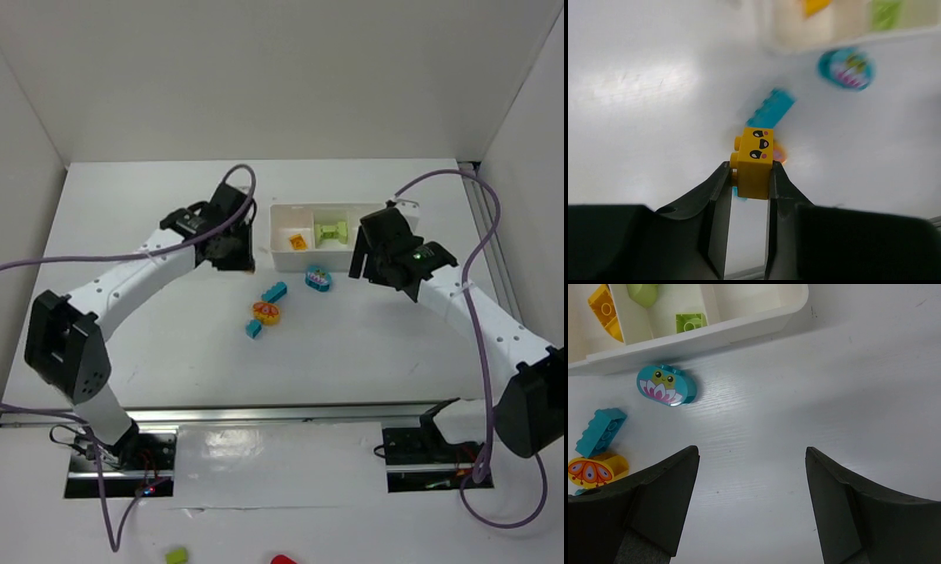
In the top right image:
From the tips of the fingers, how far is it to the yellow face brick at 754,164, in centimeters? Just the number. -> 1.8
